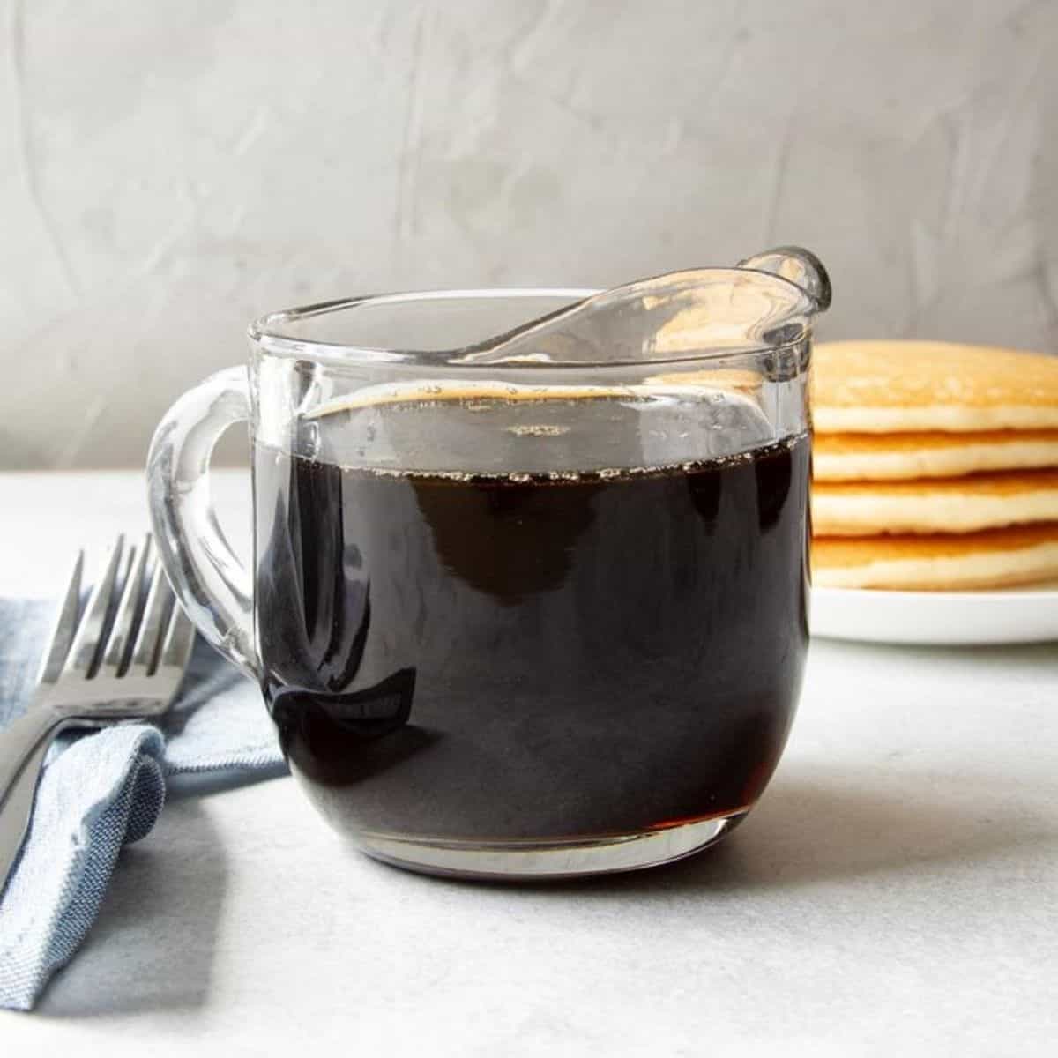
(1) distance from camera to the glass pitcher handle seen at (x=196, y=515)?
Solution: 0.446 meters
(2) Please compare the dark syrup and the fork tine seen at (x=94, y=618) and say which is nearer to the camera.
Solution: The dark syrup
(3) How far are the glass rim seen at (x=450, y=356) and the glass pitcher seen at (x=518, y=561) from each other?
Solution: 0.032 meters
(4) Out of the spot at pixel (x=949, y=382) and the spot at pixel (x=403, y=643), which is closer in?
Solution: The spot at pixel (x=403, y=643)
(5) Give me the depth of the glass rim.
Solution: 0.392 meters
(6) Depth reading at the spot at pixel (x=706, y=547)?
Solution: 0.405 meters
(7) For this image, determine the depth of the glass pitcher.
Solution: 0.396 meters
